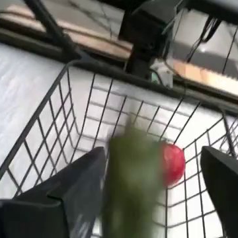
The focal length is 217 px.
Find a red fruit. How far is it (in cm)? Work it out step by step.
Location: (171, 164)
Endpoints: (173, 144), (174, 183)
Size in the image = √((174 − 173)² + (183 − 144)²) = 39 px
Actual size ≈ 5.5 cm
Distance from the camera = focal length × actual size ÷ size in the image = 217 × 5.5 ÷ 39 = 30.6 cm
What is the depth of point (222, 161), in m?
0.086
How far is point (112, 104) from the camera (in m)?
0.434
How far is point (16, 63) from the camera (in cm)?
44.1
